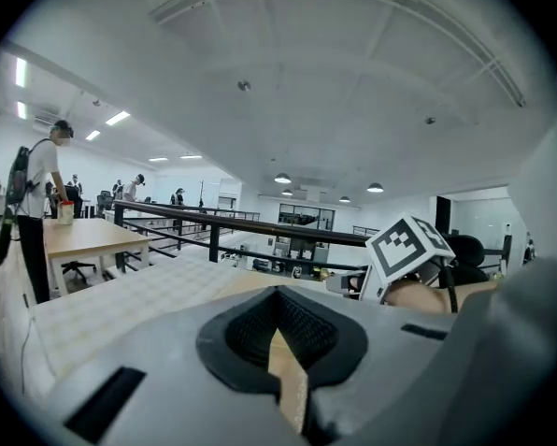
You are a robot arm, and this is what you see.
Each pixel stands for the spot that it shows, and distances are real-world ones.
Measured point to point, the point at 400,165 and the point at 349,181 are 2.23 m apart.
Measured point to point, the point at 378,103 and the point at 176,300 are 4.03 m apart.
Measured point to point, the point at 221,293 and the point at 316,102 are 3.58 m apart.
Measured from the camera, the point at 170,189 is 5.12 m away.
